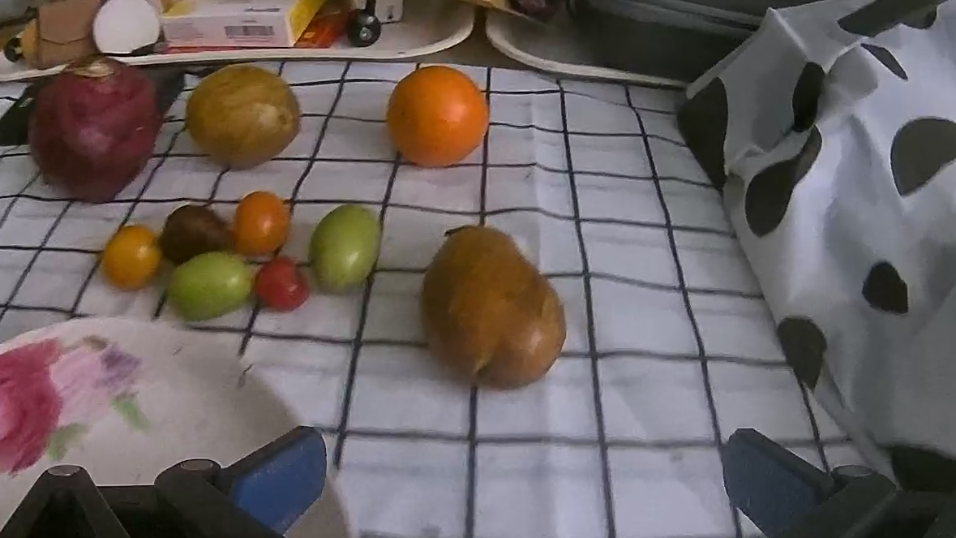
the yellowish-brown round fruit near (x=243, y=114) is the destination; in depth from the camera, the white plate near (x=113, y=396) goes farther
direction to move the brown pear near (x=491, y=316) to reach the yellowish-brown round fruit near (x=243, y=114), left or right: left
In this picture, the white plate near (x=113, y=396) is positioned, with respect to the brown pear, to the left.
